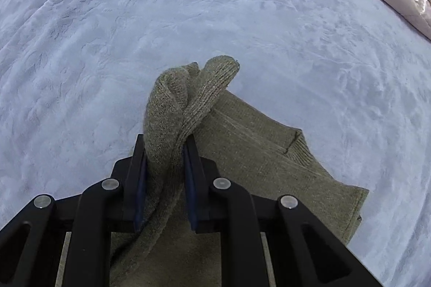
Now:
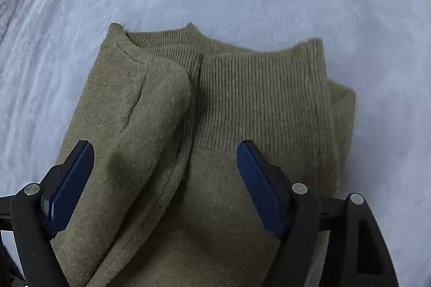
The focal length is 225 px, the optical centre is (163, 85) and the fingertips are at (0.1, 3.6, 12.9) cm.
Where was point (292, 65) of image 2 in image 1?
[349, 199]
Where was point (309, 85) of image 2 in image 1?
[352, 214]
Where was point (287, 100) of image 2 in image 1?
[336, 217]
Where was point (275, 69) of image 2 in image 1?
[339, 197]
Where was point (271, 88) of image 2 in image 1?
[332, 208]
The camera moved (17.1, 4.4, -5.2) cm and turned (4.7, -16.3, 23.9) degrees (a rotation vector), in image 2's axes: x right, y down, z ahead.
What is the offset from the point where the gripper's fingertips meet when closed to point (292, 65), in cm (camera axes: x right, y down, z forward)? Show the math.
In image 1: (349, 199)
Lens distortion: too large to triangulate
Depth by eye: about 12.9 cm
Right of the camera: about 8.5 cm
Down from the camera: about -1.3 cm
From the fingertips = (right, down, depth) - fingertips = (8.5, -1.3, 12.9) - (0.1, 3.6, 12.9) = (8.4, -4.9, 0.0) cm
Between the fingers? no
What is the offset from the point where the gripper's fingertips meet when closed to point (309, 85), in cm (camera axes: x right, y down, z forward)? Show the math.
In image 1: (352, 214)
Lens distortion: too large to triangulate
Depth by eye: about 11.9 cm
Right of the camera: about 9.1 cm
Down from the camera: about 0.0 cm
From the fingertips = (right, down, depth) - fingertips = (9.1, 0.0, 11.9) - (0.1, 3.6, 12.9) = (9.0, -3.6, -1.0) cm
Between the fingers? no
